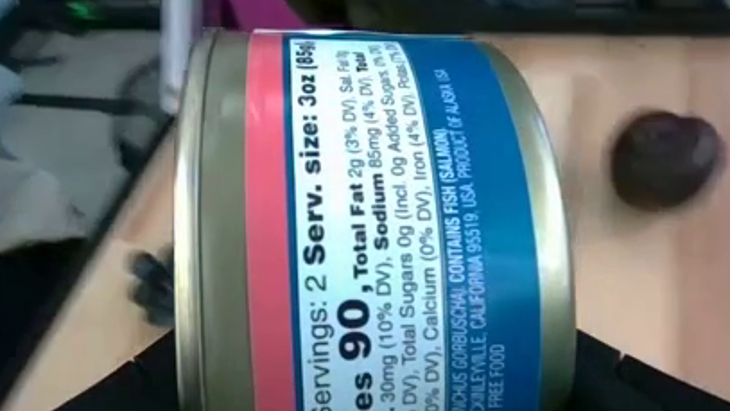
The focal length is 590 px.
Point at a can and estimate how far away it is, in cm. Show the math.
Position in the image: (375, 322)
Endpoints: (176, 288), (571, 288)
Size in the image = 571 - 176 = 395 px
True size: about 4.3 cm
Distance = focal length * true size / size in the image = 590 * 4.3 / 395 = 6.4 cm
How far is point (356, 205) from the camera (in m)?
0.06
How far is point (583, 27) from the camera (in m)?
0.44
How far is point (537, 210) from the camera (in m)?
0.07
